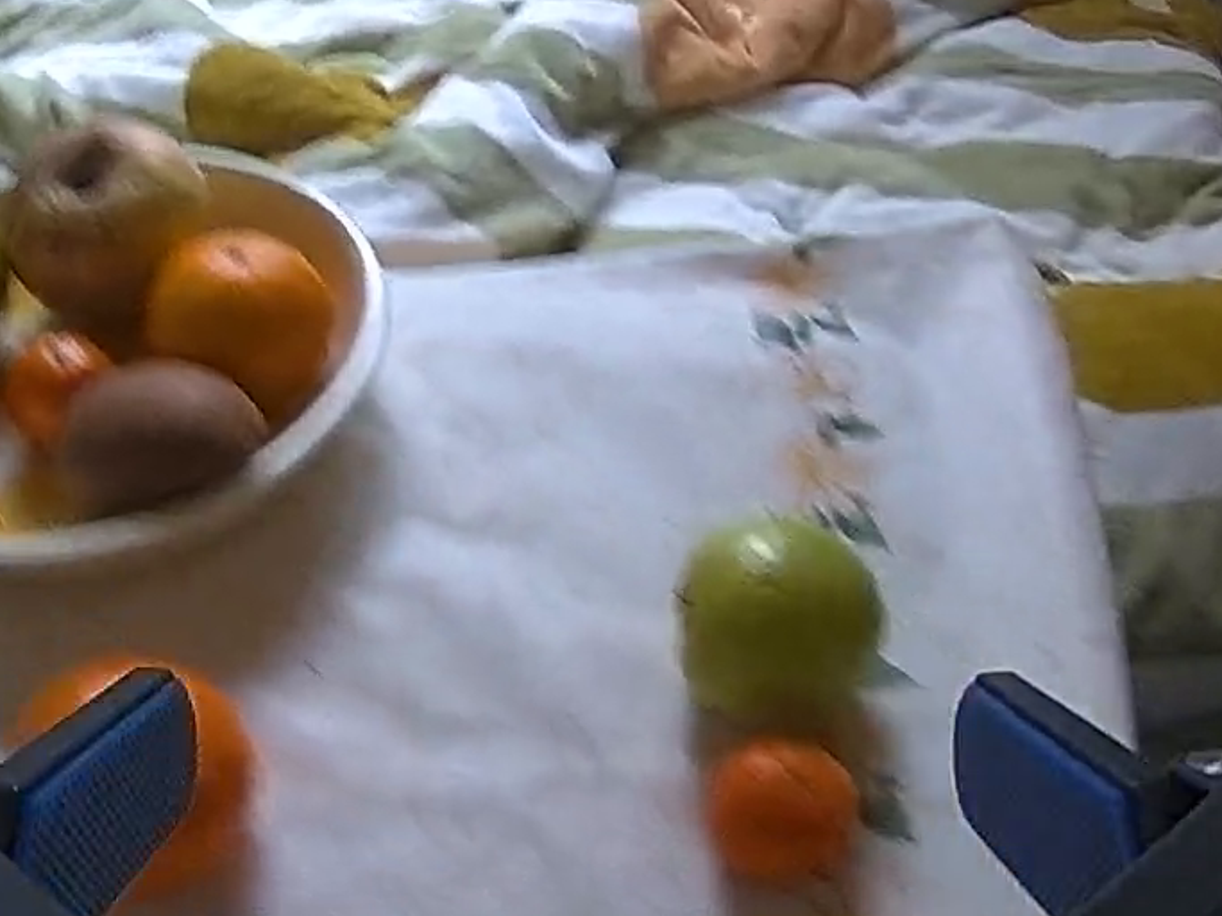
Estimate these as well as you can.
Which side of the green apple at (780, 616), right or left from the camera's view, is nearer to the kiwi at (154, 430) for a hand to reach in? -> left
If the items were numbered upward starting from the bottom of the picture, which of the green apple or the kiwi gets the larger number? -> the kiwi
Starting from the middle of the photo, should the arm slide left or right to avoid the kiwi? -> right
If your eyes travel up the frame, which of the green apple or the kiwi is the final one they meet? -> the kiwi
